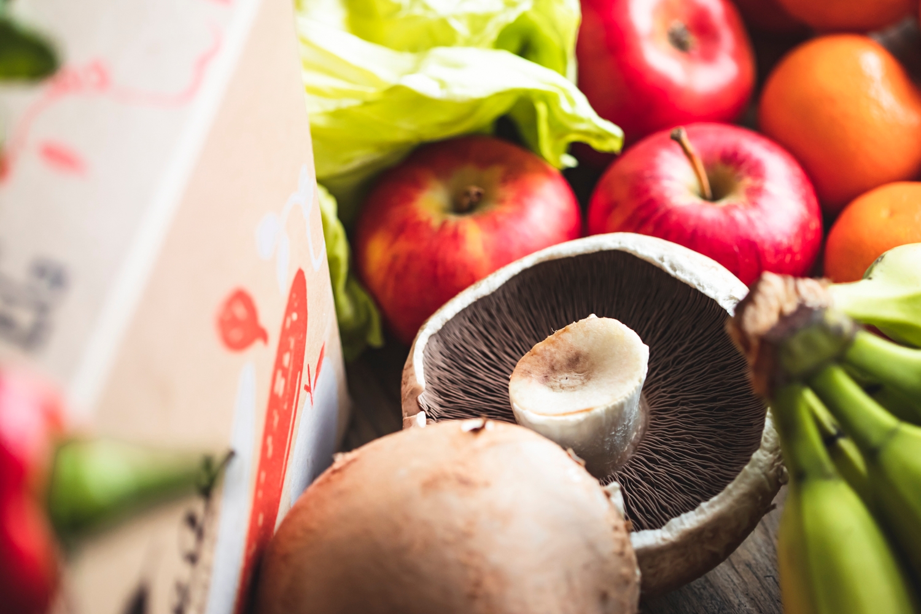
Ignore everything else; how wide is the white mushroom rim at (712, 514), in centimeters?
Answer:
roughly 9 centimeters
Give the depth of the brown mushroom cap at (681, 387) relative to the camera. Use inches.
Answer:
roughly 11 inches
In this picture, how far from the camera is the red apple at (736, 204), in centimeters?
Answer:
roughly 29 centimeters
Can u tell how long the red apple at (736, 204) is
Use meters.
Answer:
roughly 0.07 meters
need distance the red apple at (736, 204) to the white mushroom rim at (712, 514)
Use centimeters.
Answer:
roughly 11 centimeters
